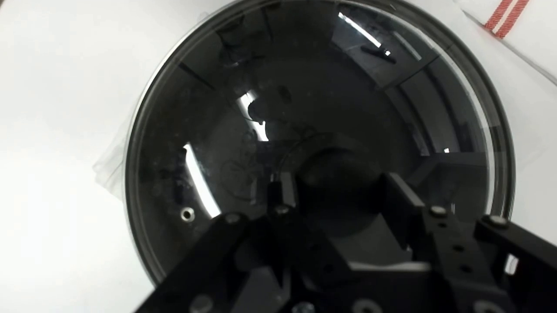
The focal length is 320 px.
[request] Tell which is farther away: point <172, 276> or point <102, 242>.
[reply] Point <102, 242>
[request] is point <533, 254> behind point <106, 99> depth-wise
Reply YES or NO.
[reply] NO
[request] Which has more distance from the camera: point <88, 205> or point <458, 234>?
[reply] Point <88, 205>
